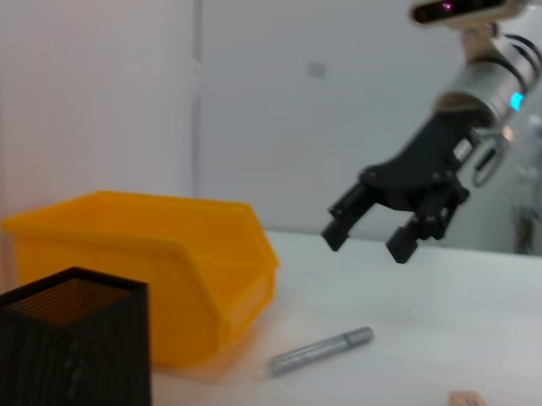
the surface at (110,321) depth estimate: 33 cm
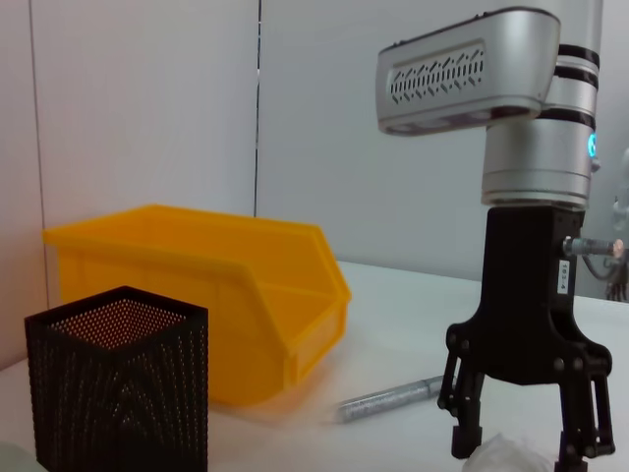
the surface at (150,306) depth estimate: 38 cm
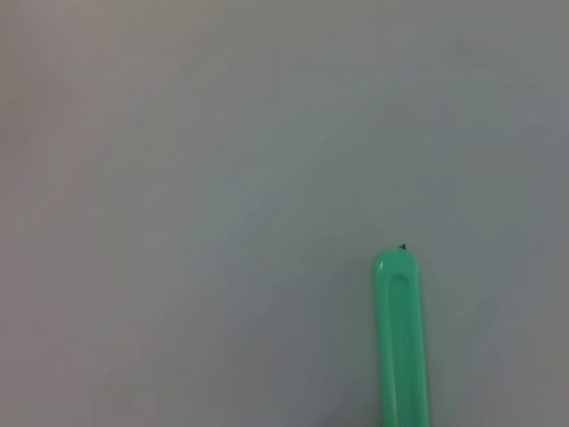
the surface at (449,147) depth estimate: 20 cm
